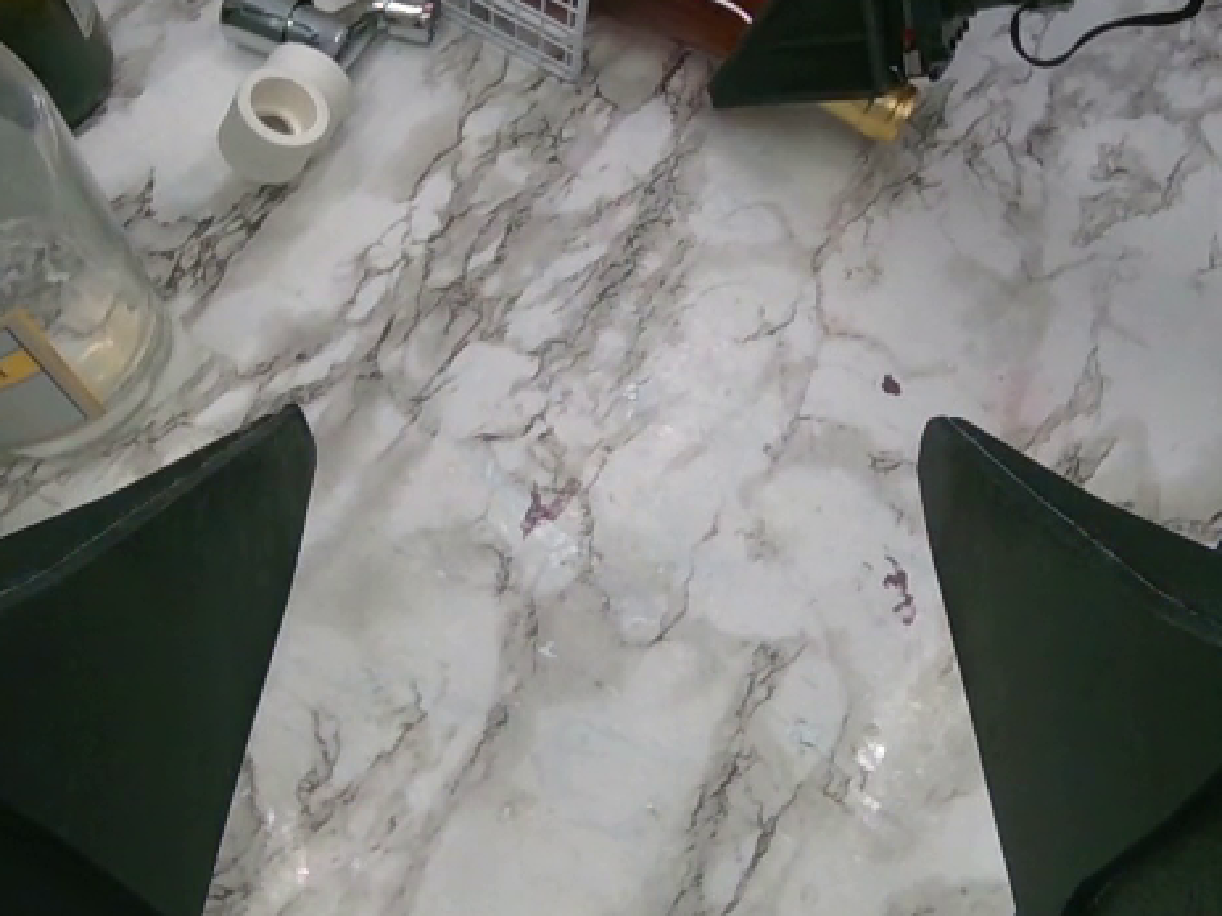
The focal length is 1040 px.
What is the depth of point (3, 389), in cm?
30.4
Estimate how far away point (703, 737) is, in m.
0.352
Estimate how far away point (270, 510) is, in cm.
13.4
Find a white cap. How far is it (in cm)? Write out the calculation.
Position in the image: (286, 114)
Edge pixels: (243, 175), (323, 54)
Apparent size = √((323 - 243)² + (175 - 54)²) = 145 px
Actual size ≈ 5.7 cm
Distance = focal length × actual size / apparent size = 1040 × 5.7 / 145 = 40.9 cm
